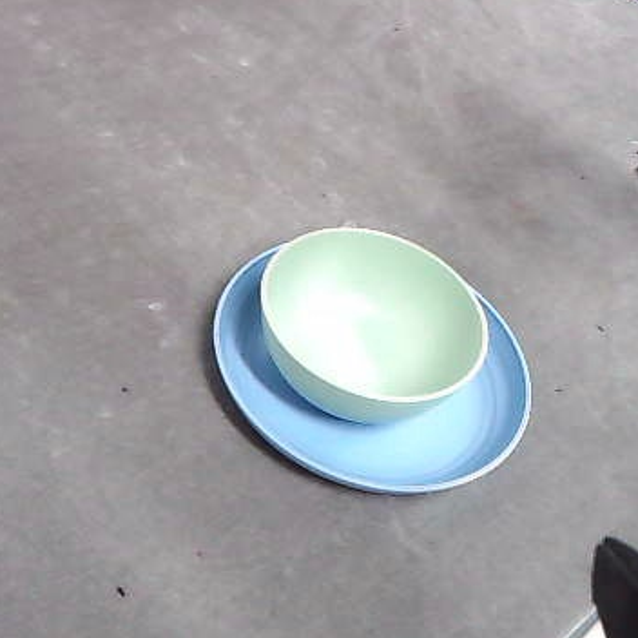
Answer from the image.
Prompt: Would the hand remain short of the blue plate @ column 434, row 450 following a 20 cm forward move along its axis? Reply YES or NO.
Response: YES

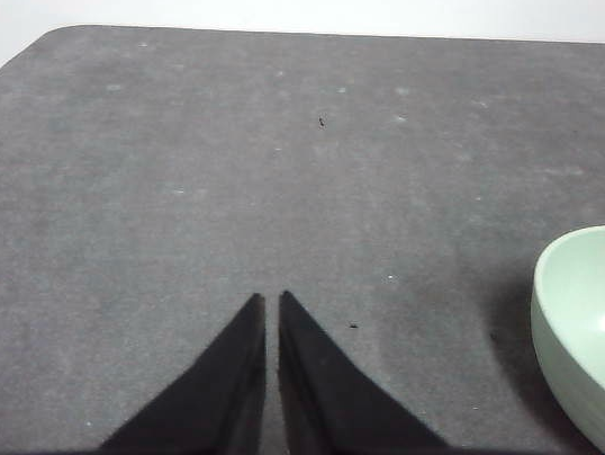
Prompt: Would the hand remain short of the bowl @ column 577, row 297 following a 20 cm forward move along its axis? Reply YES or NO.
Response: NO

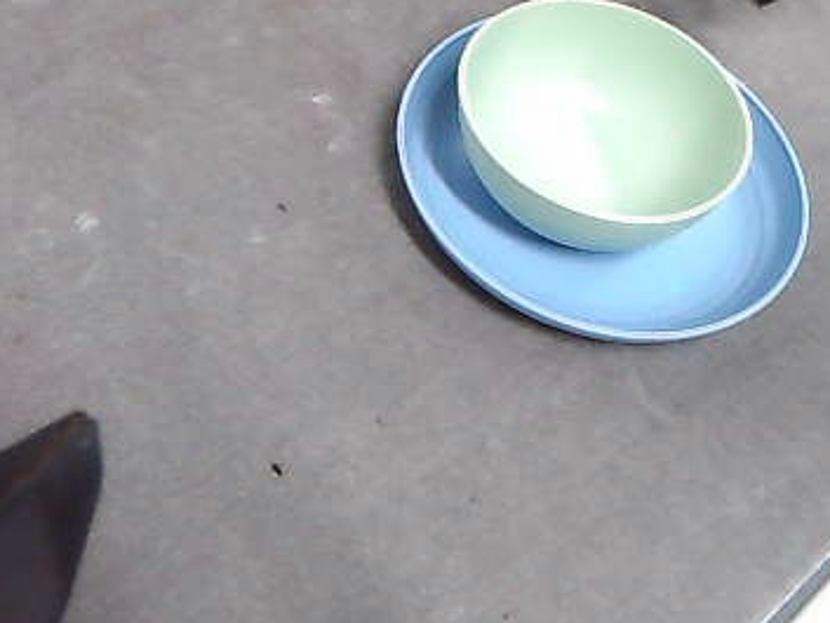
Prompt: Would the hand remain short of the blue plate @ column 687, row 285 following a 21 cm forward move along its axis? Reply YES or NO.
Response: YES

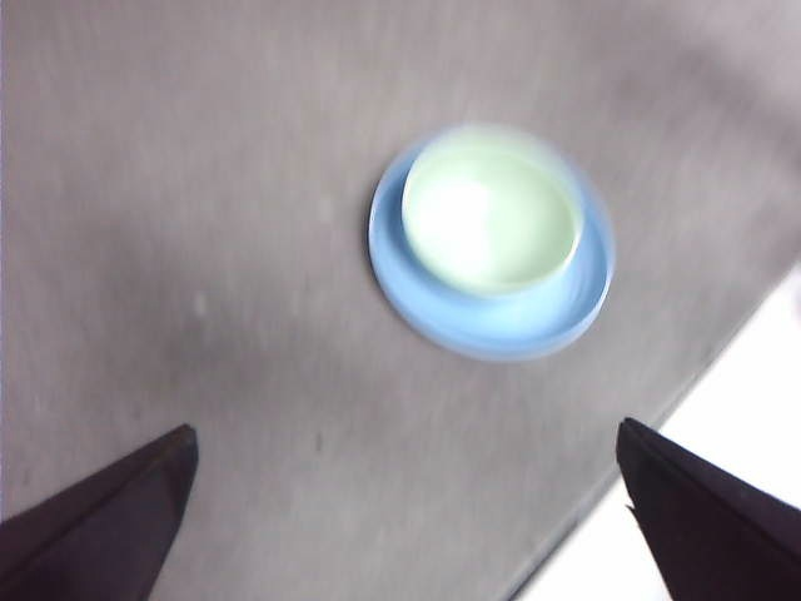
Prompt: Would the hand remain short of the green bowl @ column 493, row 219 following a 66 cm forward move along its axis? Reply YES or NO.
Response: NO

